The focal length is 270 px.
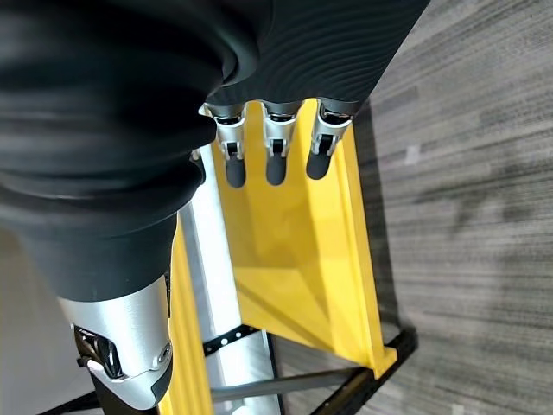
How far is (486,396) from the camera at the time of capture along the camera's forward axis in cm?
49.5

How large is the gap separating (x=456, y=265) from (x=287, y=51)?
1.872ft

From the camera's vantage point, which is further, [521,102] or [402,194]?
[402,194]

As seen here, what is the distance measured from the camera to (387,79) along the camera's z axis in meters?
0.543

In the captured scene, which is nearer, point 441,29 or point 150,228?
point 150,228

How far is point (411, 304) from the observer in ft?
1.887

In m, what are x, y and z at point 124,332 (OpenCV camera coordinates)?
(-0.040, 0.033, 0.080)

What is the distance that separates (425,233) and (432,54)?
0.323 meters

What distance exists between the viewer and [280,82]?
0.085 metres

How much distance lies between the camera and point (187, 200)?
68 millimetres

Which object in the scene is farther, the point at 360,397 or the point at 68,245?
the point at 360,397

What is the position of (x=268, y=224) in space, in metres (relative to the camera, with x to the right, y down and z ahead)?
(0.013, 0.009, 0.626)

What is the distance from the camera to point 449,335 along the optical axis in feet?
1.733

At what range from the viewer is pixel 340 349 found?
1.689ft

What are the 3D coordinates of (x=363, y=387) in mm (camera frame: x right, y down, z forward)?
(166, 276, 449)

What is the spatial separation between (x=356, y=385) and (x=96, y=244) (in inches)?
19.92

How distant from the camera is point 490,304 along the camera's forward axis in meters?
0.473

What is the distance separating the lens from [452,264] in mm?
509

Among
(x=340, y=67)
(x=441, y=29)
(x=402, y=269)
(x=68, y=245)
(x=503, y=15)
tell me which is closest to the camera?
(x=68, y=245)

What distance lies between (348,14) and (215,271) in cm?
84.4

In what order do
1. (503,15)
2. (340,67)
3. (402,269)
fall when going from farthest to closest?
(402,269), (503,15), (340,67)

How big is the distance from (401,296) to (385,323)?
0.270 feet

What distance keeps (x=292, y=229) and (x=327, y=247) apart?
91 mm
